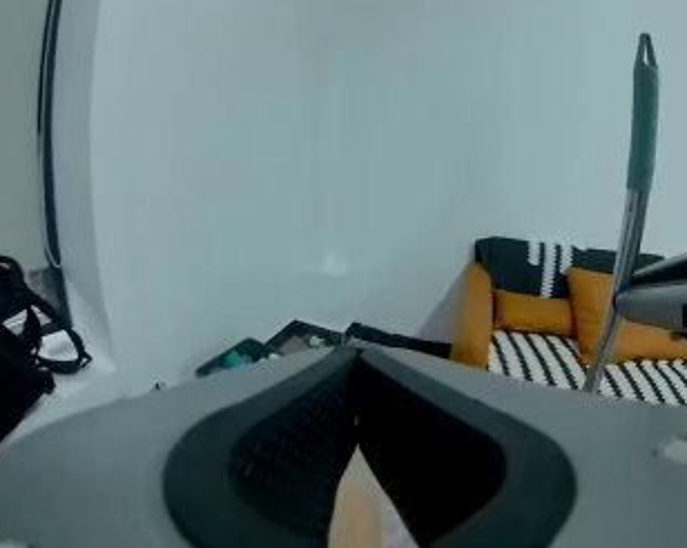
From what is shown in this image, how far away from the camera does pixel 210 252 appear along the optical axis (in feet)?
3.528

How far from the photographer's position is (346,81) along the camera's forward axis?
1328 mm

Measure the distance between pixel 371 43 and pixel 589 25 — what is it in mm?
932

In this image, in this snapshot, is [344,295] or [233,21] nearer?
[233,21]

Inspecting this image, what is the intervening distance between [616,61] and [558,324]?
1.050m

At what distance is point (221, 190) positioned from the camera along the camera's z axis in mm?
1044

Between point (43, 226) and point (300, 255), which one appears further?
point (300, 255)

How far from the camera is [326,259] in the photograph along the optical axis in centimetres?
166.4

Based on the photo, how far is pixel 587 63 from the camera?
97.2 cm

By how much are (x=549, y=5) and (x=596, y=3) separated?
7.93 inches

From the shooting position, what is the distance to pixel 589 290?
1.082 m

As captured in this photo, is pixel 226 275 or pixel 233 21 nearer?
pixel 233 21

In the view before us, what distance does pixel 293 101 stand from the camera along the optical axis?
4.150ft

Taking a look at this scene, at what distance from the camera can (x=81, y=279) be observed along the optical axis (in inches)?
31.56

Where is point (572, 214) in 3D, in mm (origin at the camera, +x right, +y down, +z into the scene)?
(930, -201, 1208)

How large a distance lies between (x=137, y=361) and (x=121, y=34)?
86.7 cm

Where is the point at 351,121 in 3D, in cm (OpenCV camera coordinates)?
(3.4, -67.3, 138.8)

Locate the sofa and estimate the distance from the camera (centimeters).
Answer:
(569, 304), 114.6 centimeters
